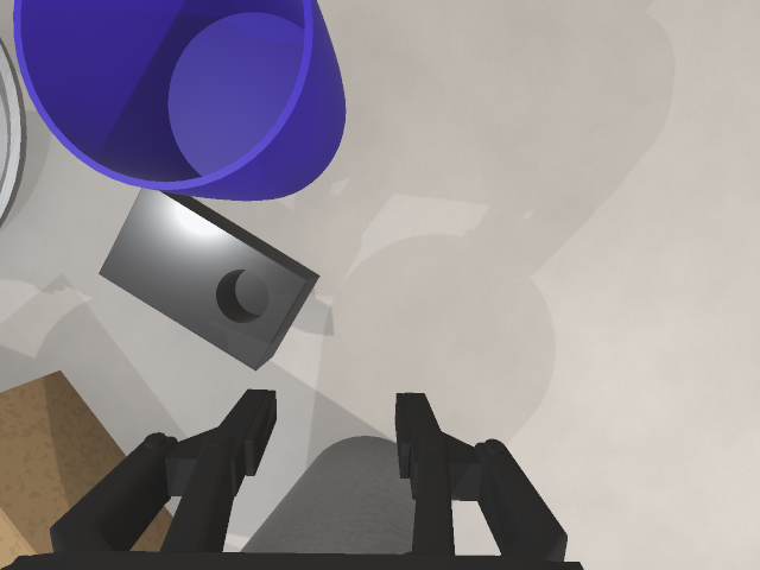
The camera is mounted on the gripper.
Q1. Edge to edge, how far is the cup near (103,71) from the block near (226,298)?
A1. around 0.7 cm

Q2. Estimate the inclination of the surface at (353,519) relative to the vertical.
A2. around 8 degrees

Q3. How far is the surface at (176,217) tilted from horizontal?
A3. around 0 degrees

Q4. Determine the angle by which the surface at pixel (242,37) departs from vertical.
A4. around 90 degrees

